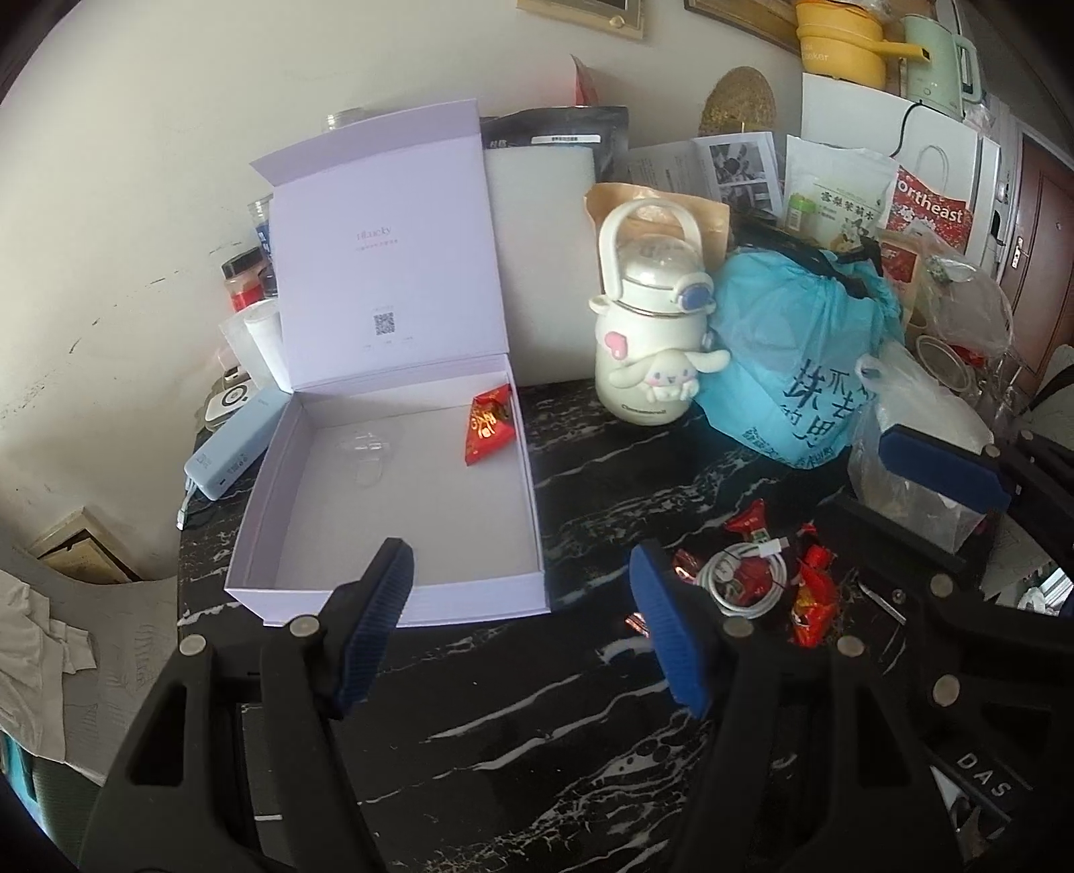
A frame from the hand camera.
The breadth of the red foil candy packet is about 42 mm.
Comparing the black white-veined marble tabletop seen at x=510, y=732 and the red foil candy packet, the smaller distance from the camera belongs to the black white-veined marble tabletop.
Taking depth into account, the pale blue rectangular power bank seen at x=232, y=446 and the open lilac cardboard gift box seen at x=403, y=510 are 222 mm apart.
The camera is separated from the pale blue rectangular power bank by 364 mm.
